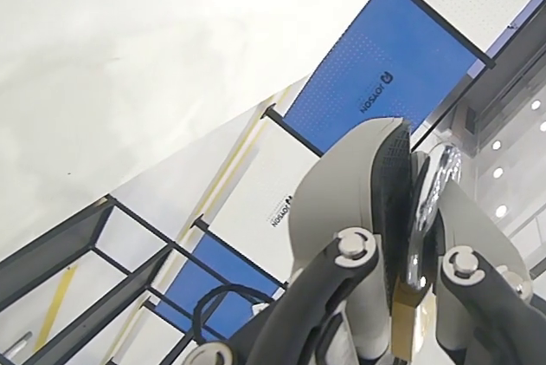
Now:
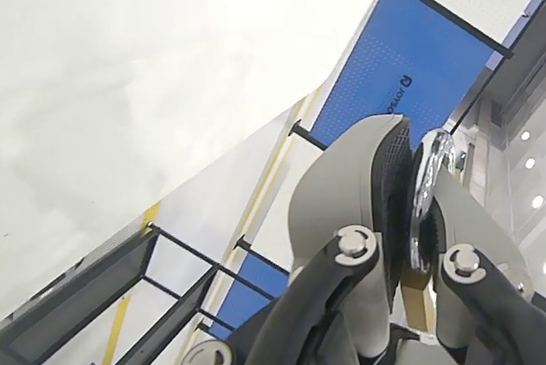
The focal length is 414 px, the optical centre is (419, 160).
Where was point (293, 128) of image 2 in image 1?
[266, 112]
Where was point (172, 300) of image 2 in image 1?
[121, 275]
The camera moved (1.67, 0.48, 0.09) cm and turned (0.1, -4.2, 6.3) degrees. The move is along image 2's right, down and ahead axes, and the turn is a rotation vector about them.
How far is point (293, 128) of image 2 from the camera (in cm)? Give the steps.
Match in image 1: (266, 112)
Lens distortion: small
Corrected for the turn = (266, 112) rotated by (-0.1, 4.2, -6.3) degrees = (295, 129)
Shift in x = 295 - 293 = 2 px, too small to triangulate
Estimated depth ≈ 368.8 cm
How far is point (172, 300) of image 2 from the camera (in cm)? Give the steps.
Match in image 1: (121, 275)
Lens distortion: too large to triangulate
Estimated depth ≈ 319.5 cm
